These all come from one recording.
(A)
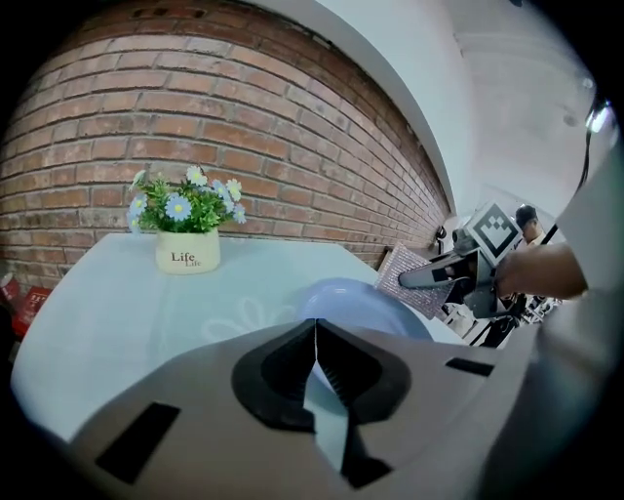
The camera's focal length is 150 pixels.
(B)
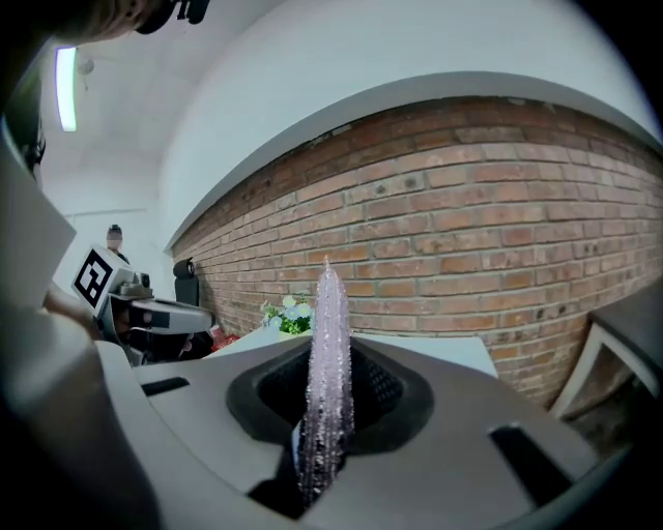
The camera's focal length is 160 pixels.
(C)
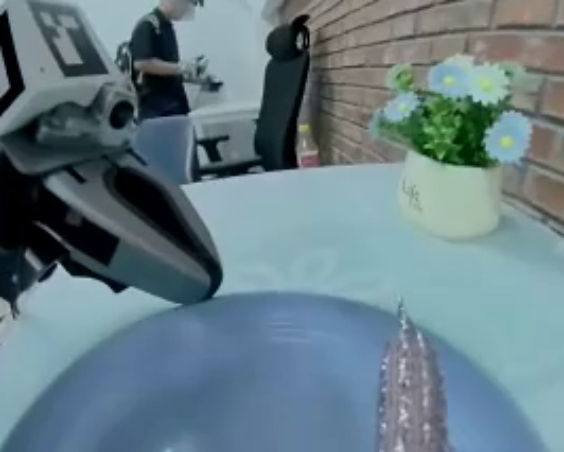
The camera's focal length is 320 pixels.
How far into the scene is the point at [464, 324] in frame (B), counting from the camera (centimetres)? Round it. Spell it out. thirty-six centimetres
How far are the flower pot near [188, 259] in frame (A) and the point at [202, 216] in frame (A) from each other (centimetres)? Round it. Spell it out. eight centimetres
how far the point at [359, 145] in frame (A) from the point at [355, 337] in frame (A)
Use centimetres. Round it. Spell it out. sixty-three centimetres
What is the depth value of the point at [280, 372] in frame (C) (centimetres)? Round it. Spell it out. seventeen centimetres
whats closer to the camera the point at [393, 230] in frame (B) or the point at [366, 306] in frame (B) the point at [393, 230] in frame (B)
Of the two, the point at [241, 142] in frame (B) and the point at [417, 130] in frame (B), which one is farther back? the point at [241, 142] in frame (B)
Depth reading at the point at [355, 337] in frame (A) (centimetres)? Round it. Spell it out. eight centimetres
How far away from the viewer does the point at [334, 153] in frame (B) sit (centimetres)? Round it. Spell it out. forty-six centimetres
